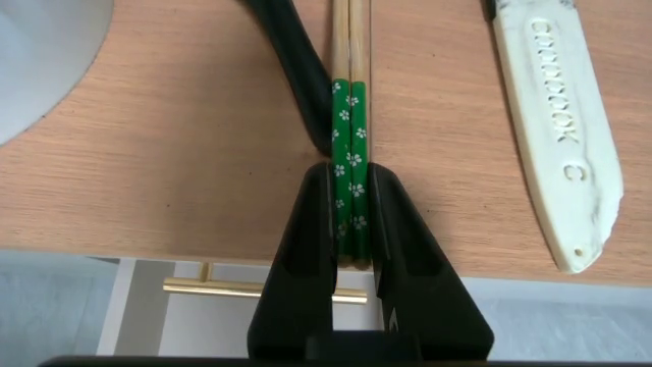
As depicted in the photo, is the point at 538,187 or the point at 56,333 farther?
the point at 56,333

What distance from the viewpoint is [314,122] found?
0.157 m

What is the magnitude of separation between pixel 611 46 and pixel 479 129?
0.134 metres

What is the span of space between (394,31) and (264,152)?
11.3cm

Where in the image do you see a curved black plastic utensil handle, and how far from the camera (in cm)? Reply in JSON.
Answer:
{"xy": [295, 70], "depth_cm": 16.2}

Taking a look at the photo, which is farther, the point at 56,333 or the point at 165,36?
the point at 56,333

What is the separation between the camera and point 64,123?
0.152 meters

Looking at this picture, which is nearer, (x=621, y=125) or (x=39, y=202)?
(x=39, y=202)

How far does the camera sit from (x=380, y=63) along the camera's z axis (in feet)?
0.624

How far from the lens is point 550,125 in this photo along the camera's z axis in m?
0.176

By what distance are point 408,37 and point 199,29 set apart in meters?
0.119

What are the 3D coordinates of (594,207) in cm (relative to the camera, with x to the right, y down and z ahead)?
(13.3, 1.3, 16.3)

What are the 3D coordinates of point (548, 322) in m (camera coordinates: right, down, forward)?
(0.598, 0.377, 0.884)

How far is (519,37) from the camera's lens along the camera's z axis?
7.61 inches

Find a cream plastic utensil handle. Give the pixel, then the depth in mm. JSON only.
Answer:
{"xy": [565, 133], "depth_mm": 175}

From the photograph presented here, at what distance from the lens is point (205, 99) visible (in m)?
0.165

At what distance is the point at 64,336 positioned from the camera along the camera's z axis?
0.776 meters

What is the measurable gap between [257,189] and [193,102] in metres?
0.055

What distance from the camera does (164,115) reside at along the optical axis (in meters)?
0.160

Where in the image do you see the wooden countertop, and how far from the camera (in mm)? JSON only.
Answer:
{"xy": [183, 174], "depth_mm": 152}
